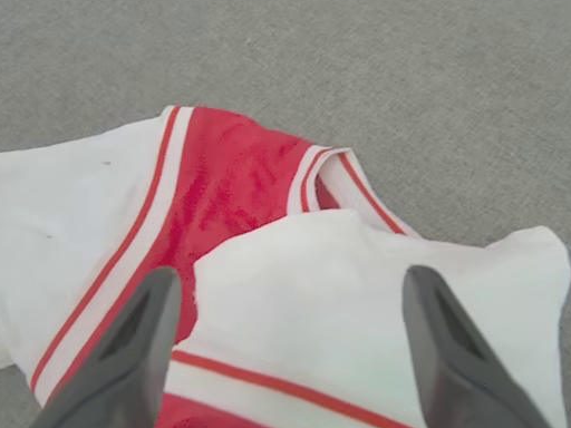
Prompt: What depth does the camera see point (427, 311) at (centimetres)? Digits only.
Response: 9

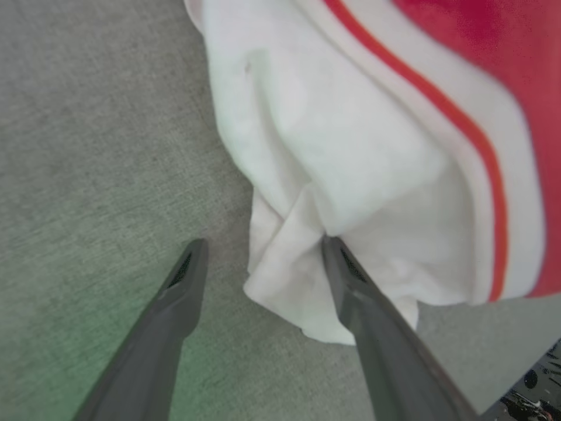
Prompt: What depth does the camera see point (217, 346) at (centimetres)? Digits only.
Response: 10

